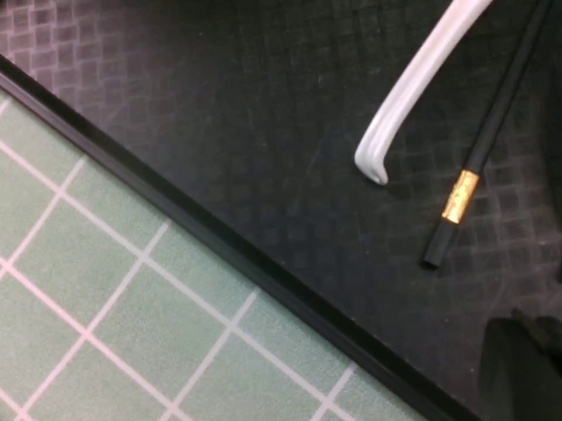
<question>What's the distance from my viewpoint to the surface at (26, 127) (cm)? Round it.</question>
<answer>25</answer>
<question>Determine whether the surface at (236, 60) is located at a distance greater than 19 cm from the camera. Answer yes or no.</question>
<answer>yes</answer>
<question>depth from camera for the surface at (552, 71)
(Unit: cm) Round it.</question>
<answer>21</answer>
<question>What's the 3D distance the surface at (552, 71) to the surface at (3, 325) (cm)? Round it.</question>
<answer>25</answer>
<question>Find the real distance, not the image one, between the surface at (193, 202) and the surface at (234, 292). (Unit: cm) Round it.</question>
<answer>4</answer>
